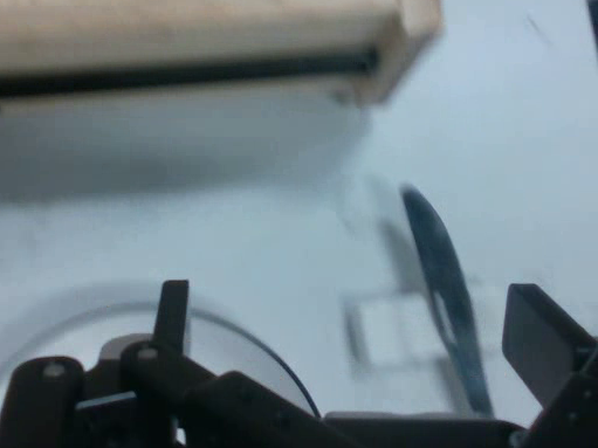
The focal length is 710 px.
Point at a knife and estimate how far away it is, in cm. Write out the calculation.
Position in the image: (440, 264)
Endpoints: (430, 307), (469, 297)
Span in the image = sqrt((469 - 430)**2 + (307 - 297)**2) = 40 px
Real span ~ 1.9 cm
Distance from the camera = focal length * real span / span in the image = 710 * 1.9 / 40 = 33.7 cm
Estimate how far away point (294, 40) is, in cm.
29.1
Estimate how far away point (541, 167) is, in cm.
38.0
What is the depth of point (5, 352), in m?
0.358
